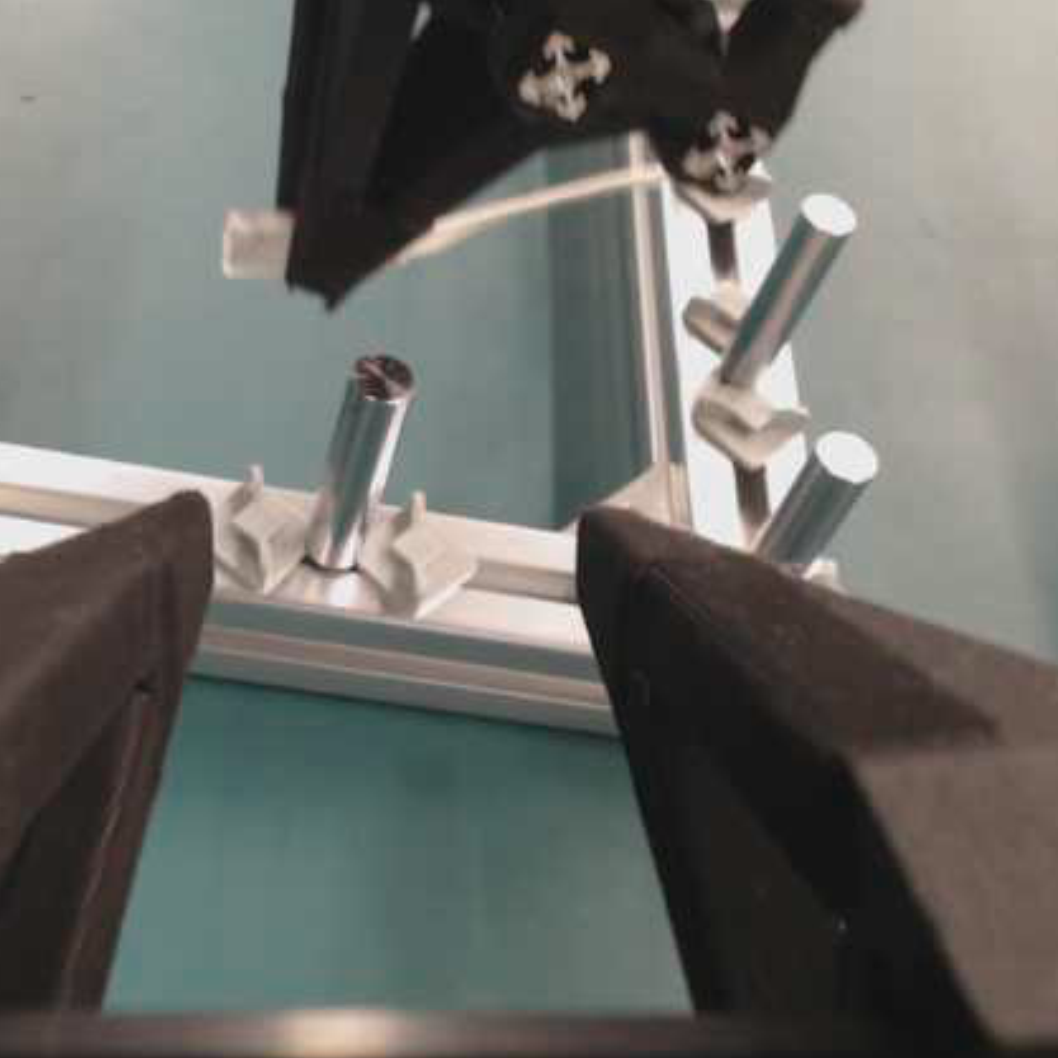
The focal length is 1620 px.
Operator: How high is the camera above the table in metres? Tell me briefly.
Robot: It's 0.287 m up.
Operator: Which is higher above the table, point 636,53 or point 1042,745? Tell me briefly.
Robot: Point 1042,745 is higher.
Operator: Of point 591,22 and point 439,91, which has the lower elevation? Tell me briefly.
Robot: Point 439,91 is lower.
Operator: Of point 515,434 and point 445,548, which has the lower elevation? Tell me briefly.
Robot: Point 515,434 is lower.
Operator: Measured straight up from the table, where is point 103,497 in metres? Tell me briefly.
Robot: Its height is 0.029 m.
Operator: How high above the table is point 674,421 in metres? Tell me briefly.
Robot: It's 0.021 m up.
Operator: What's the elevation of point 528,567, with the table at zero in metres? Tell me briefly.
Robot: Its height is 0.029 m.
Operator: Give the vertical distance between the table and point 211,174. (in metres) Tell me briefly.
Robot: Its height is 0.000 m.
